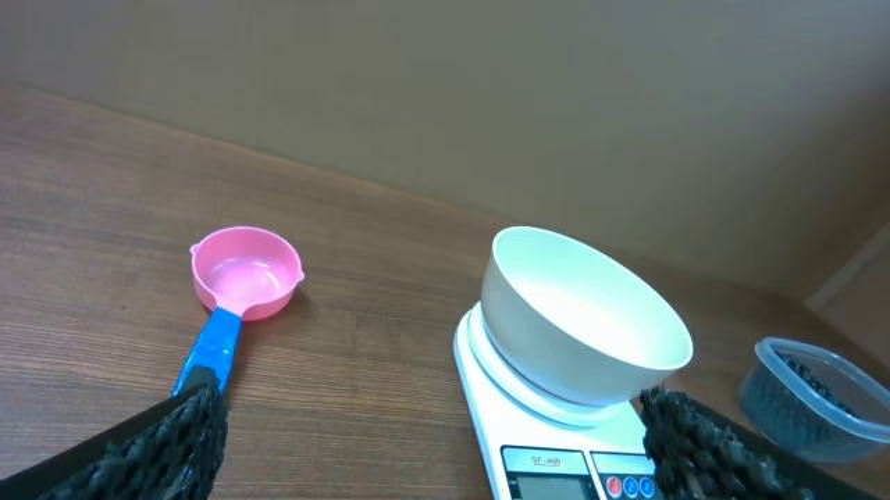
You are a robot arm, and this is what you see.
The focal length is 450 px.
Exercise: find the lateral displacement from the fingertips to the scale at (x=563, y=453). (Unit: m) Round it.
0.08 right
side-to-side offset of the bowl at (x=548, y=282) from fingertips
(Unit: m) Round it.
0.09 right
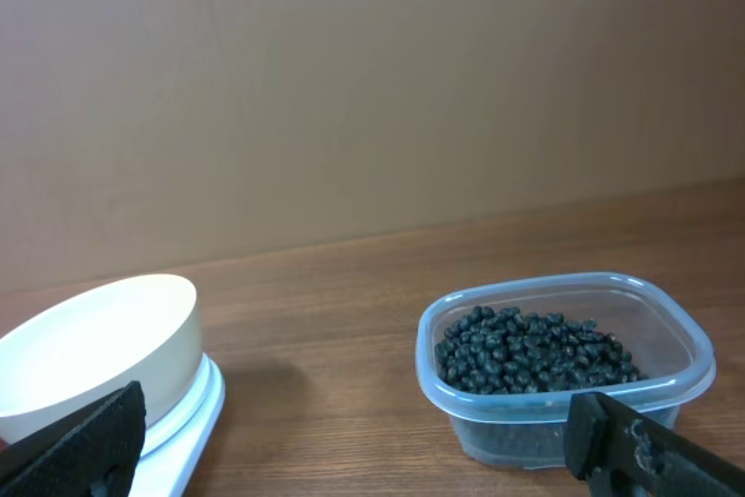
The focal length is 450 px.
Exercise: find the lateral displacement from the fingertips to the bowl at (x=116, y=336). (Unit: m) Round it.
0.23 left
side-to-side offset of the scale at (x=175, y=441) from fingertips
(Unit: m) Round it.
0.14 left
